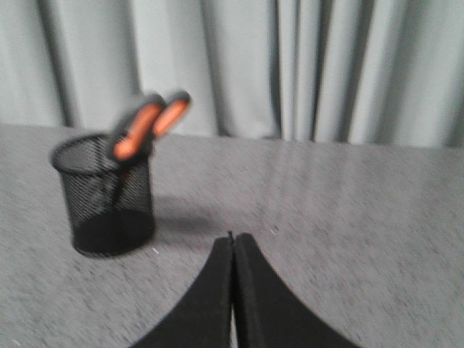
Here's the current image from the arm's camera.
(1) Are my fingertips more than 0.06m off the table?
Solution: Yes
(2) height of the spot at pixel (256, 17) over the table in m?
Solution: Roughly 0.185m
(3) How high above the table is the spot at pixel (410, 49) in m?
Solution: Roughly 0.141m
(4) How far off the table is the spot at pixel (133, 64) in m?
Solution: Roughly 0.107m
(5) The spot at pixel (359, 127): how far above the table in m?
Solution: Roughly 0.022m
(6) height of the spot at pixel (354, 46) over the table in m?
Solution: Roughly 0.146m
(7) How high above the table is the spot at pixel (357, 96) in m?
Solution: Roughly 0.070m
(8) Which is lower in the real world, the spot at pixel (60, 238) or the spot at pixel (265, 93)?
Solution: The spot at pixel (60, 238)
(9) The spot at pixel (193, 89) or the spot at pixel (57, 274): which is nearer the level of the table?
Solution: The spot at pixel (57, 274)
